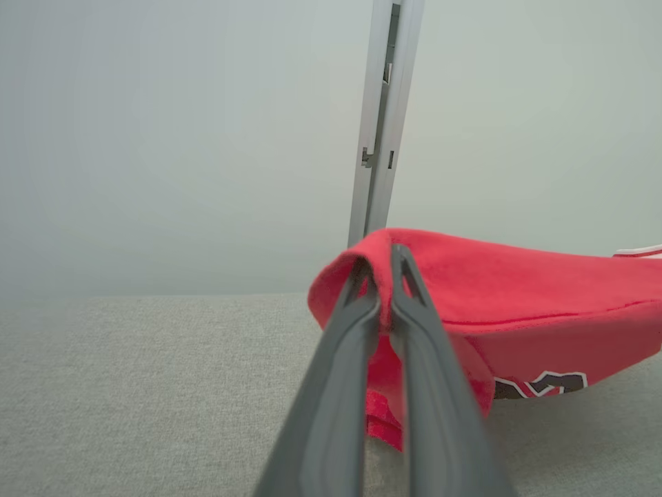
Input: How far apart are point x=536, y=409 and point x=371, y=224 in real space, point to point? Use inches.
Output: 18.3 in
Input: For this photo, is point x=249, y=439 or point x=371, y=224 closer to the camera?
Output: point x=249, y=439
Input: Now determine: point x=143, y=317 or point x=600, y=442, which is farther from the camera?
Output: point x=143, y=317
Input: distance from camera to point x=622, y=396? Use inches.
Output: 11.1 in
